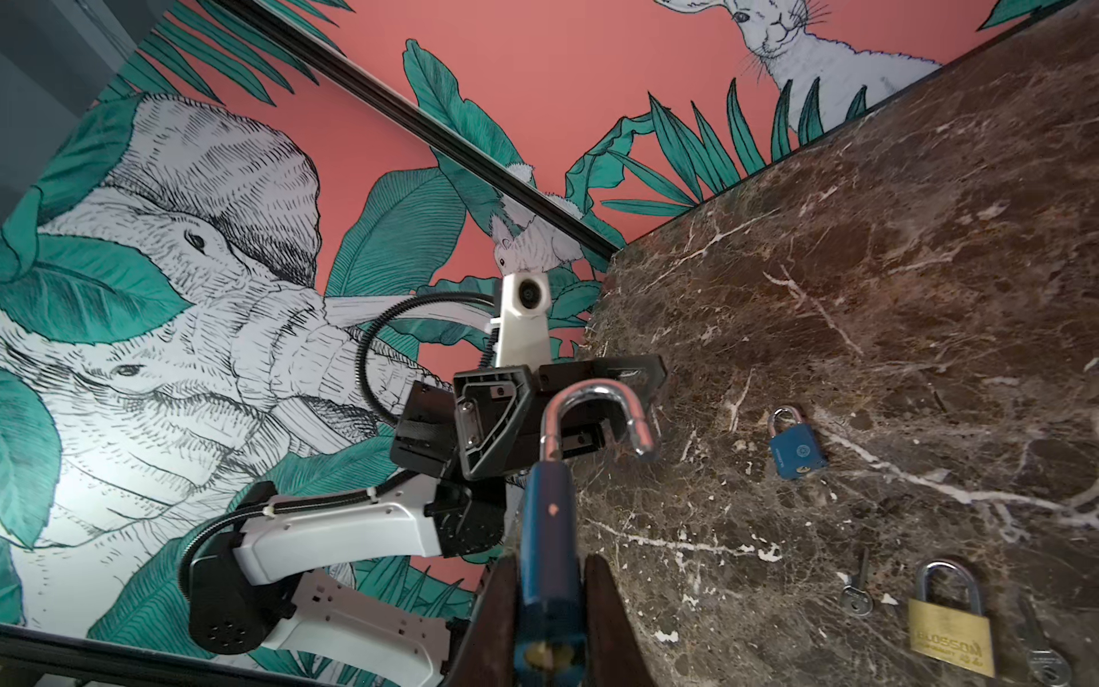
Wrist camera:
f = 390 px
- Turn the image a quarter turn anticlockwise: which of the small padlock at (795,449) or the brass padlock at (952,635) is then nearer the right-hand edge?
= the brass padlock
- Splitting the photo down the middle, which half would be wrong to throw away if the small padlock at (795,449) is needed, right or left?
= right
